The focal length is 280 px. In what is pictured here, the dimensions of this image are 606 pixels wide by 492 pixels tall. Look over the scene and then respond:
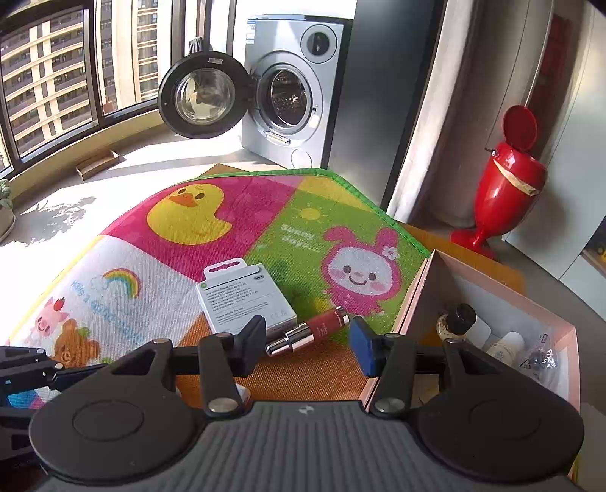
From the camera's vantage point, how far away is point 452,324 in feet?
0.610

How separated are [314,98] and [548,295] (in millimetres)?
1535

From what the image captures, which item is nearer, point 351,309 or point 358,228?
point 351,309

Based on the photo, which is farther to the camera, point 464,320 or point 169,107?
point 169,107

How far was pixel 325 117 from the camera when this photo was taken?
3.806 ft

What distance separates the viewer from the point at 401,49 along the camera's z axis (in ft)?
2.580

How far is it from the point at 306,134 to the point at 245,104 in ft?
1.376

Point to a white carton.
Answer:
(246, 299)

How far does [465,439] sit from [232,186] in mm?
396

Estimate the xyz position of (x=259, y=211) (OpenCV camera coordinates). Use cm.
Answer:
(-6.2, -5.6, 35.9)

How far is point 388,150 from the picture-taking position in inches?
42.45

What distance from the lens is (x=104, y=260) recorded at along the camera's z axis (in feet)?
0.864

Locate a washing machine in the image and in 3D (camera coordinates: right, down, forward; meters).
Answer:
(291, 94), at (-0.083, -0.825, 1.283)

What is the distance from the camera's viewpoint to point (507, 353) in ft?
0.699

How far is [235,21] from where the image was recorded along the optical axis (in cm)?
116.3

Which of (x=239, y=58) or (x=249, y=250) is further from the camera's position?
(x=239, y=58)

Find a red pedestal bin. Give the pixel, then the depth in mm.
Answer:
(504,177), 816 mm

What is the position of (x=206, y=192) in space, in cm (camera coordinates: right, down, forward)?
(-14.1, -8.8, 37.0)

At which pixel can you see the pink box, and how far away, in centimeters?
[420,287], 21.1 centimeters

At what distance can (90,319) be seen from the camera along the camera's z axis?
21.1 cm

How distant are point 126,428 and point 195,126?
159.1cm
